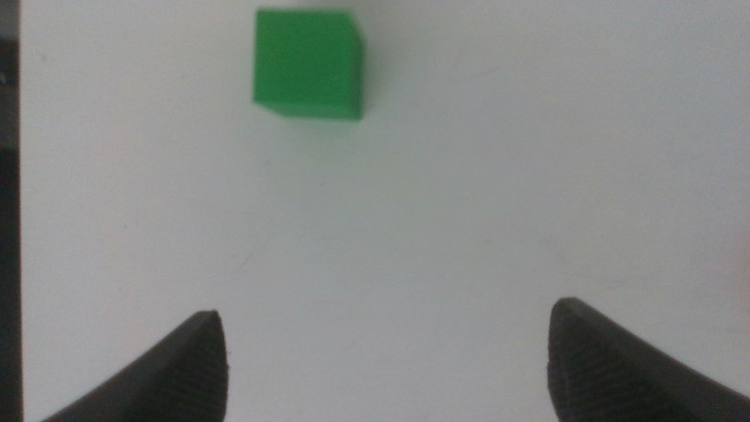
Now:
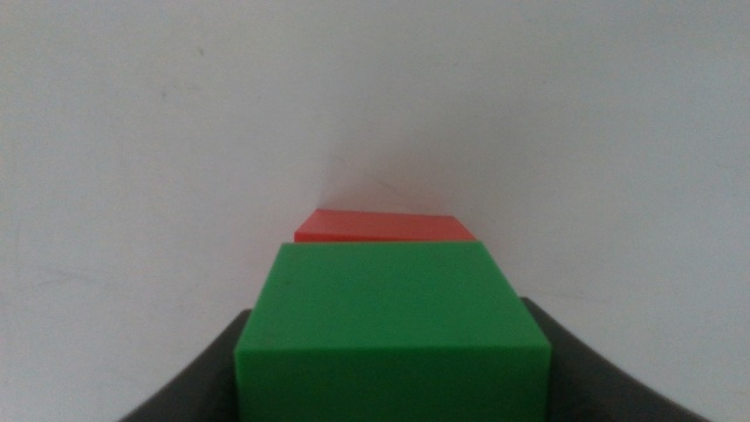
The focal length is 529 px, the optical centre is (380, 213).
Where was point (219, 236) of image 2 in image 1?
[733, 243]
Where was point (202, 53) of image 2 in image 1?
[714, 127]
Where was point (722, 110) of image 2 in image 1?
out of view
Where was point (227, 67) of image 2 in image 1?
[732, 133]
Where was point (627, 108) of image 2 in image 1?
out of view
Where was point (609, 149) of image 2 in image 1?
out of view
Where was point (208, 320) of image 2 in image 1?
[728, 302]
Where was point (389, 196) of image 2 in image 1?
out of view
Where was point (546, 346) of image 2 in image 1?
on the gripper
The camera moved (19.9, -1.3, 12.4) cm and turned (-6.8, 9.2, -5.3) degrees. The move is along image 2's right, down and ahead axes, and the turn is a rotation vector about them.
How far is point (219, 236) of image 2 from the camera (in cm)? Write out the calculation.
Same point in image 1: (733, 243)
Lens distortion: small
Without the rotation = (733, 243) rotated by (6.8, -9.2, 5.3) degrees = (619, 206)
Shift in x = 619 - 219 = 400 px
Pixels from centre = 619 - 380 = 239 px
Depth = (focal length * move right - pixels from centre * move ahead) / shift = (529 * 19.9 - 239 * 12.4) / 400 = (10527.1 - 2963.6) / 400 = 7563.5 / 400 = 18.9 cm
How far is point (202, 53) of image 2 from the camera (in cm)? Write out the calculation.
Same point in image 1: (714, 127)
Lens distortion: small
Without the rotation = (714, 127) rotated by (6.8, -9.2, 5.3) degrees = (620, 97)
Shift in x = 620 - 202 = 418 px
Pixels from centre = 620 - 380 = 240 px
Depth = (focal length * move right - pixels from centre * move ahead) / shift = (529 * 19.9 - 240 * 12.4) / 418 = (10527.1 - 2976) / 418 = 7551.1 / 418 = 18.1 cm
